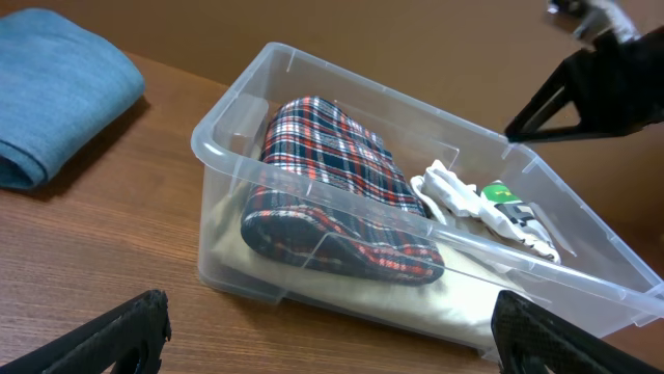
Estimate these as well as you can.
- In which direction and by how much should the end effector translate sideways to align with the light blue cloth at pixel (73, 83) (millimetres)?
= left by 260
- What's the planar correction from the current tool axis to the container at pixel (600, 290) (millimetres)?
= right by 197, down by 103
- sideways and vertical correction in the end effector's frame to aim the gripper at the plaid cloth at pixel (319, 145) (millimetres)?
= left by 13, down by 34
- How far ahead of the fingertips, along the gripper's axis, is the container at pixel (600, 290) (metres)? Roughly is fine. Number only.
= 0.12
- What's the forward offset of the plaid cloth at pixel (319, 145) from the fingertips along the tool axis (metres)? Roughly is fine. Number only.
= 0.24
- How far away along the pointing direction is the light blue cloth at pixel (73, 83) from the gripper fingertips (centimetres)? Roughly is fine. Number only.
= 27
